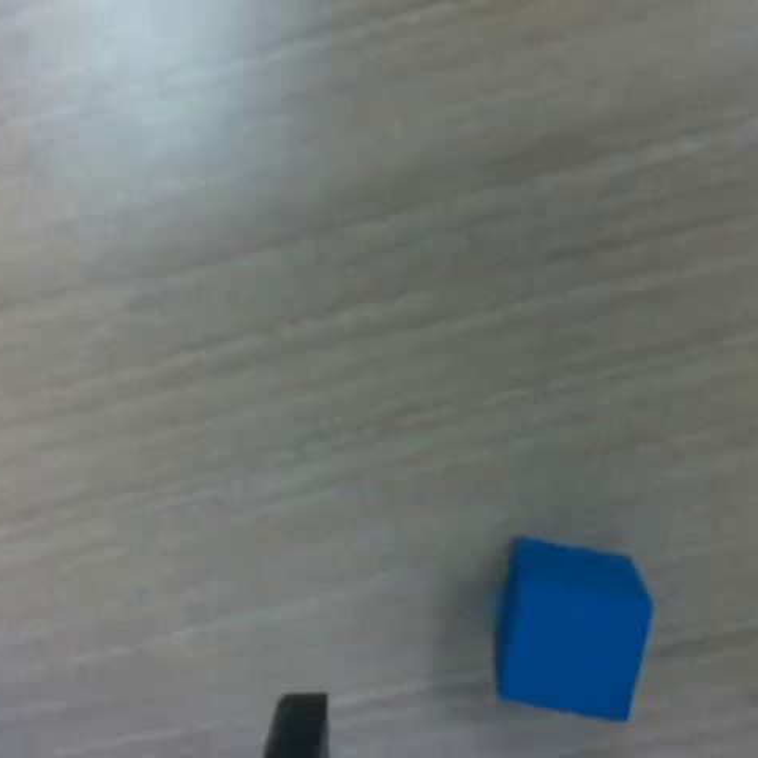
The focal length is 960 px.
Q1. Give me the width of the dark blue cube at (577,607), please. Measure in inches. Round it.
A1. 1 inch

